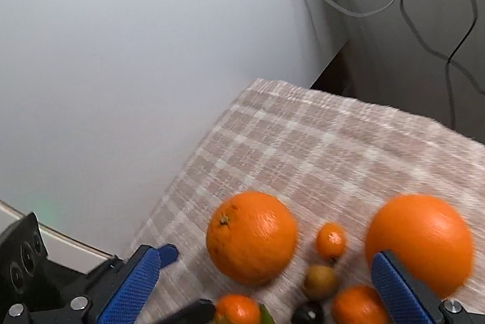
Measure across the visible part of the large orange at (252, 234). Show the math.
Real span ≈ 6.9 cm
Opposite edges: (231, 278), (272, 196)
Apparent span = √((272 − 231)² + (278 − 196)²) = 92 px
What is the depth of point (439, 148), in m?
0.189
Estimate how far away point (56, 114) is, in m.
0.201
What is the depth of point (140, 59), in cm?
24.2
